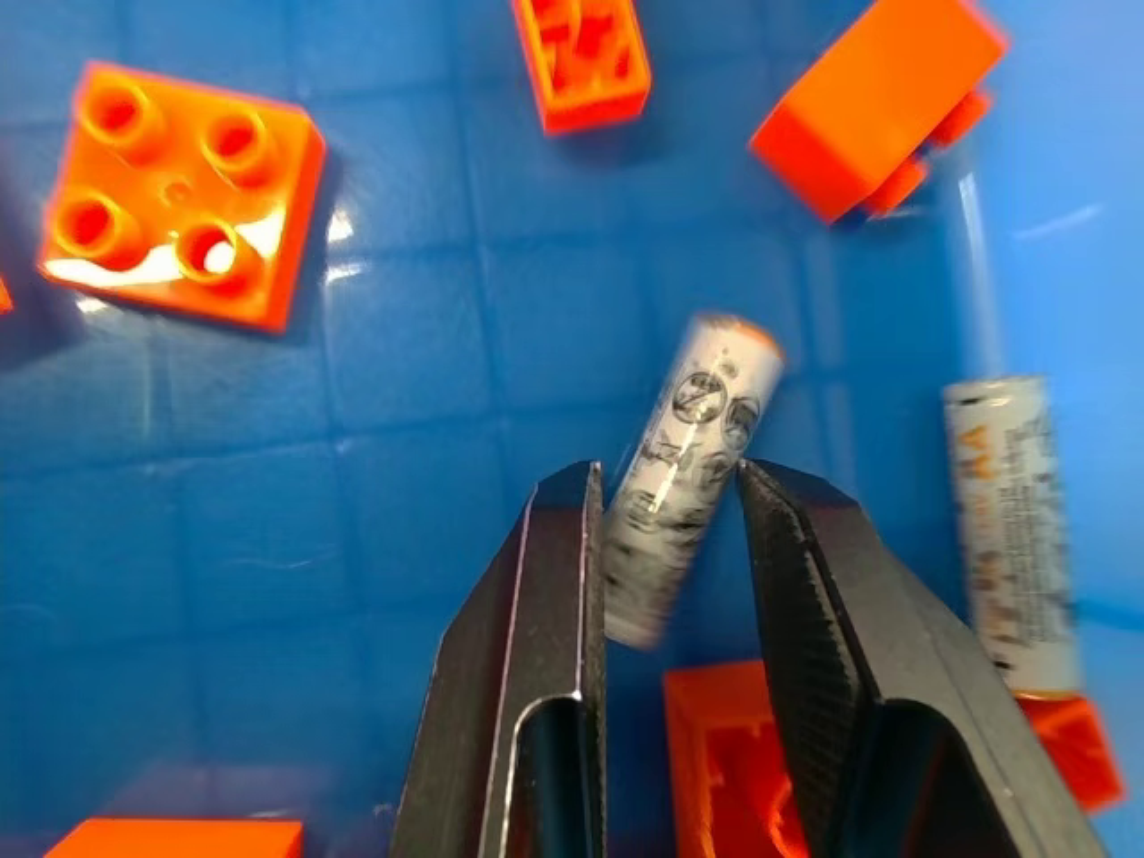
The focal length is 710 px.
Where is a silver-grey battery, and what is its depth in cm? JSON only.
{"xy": [689, 465], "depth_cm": 10.7}
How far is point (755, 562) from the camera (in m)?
0.093
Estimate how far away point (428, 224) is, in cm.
11.2
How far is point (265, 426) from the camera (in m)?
0.110
